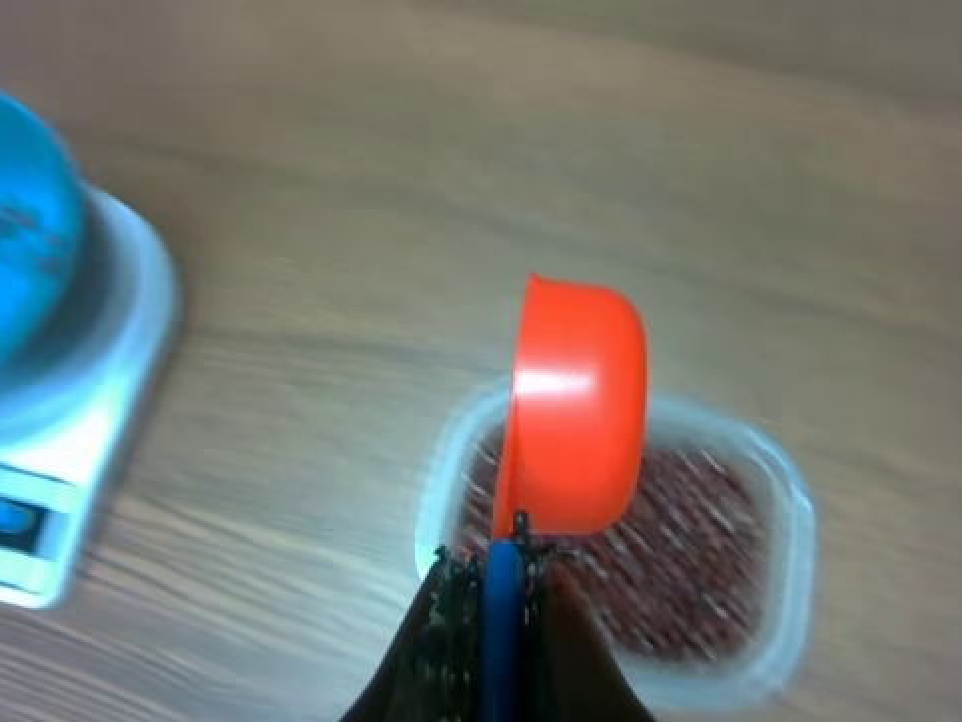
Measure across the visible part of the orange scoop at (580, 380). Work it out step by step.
Real size ≈ 5.4 cm
Edge pixels: (559, 533), (594, 287)
Apparent size = √((594 − 559)² + (533 − 287)²) = 248 px
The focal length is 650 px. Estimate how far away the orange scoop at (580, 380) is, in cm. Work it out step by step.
Depth = focal length × real size ÷ apparent size = 650 × 5.4 ÷ 248 = 14.2 cm
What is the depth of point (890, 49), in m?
0.437
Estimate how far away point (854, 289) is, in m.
0.380
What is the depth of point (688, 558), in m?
0.297
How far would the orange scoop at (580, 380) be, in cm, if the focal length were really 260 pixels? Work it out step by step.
Depth = focal length × real size ÷ apparent size = 260 × 5.4 ÷ 248 = 5.7 cm
